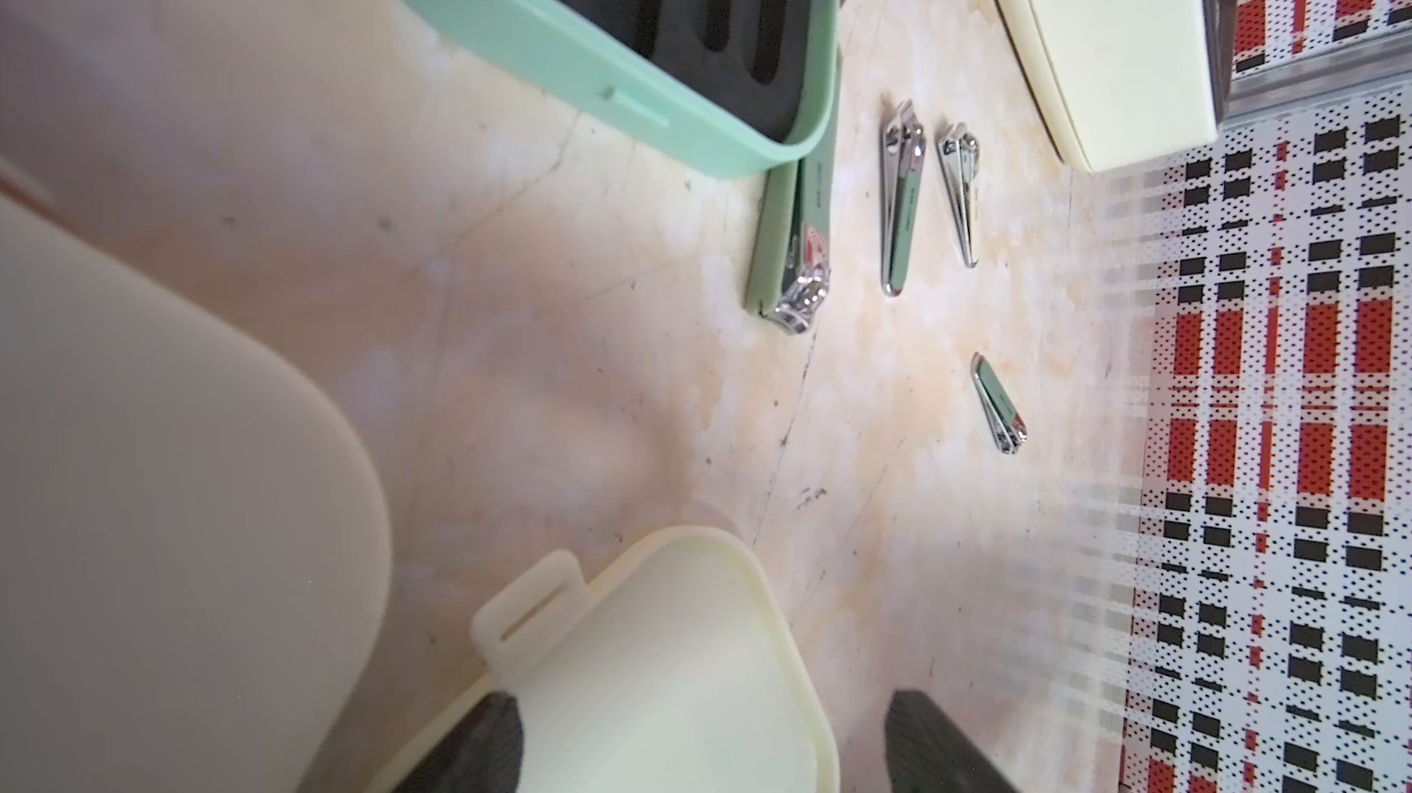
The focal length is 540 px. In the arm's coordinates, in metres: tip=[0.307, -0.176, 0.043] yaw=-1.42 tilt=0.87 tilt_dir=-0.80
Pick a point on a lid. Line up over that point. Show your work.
Lid: pixel (665, 714)
Going straight down, the gripper lands at: (605, 667)
Offset right in the picture ~ 0.017 m
Offset up in the picture ~ -0.016 m
Picture right, in the arm's axes = (cos(yaw), sin(yaw)) = (cos(-1.42), sin(-1.42)) = (0.150, -0.989)
Picture up, in the arm's axes = (-sin(yaw), cos(yaw)) = (0.989, 0.150)
Move = offset right * picture right + offset up * picture up = 0.017 * (0.150, -0.989) + (-0.016) * (0.989, 0.150) = (-0.013, -0.019) m
New position = tip + move = (0.307, -0.176) + (-0.013, -0.019) = (0.294, -0.195) m
Distance to move = sqrt((-0.013)**2 + (-0.019)**2) = 0.023 m
Already lined up (within 0.02 m)? 0.023 >= 0.02, so no
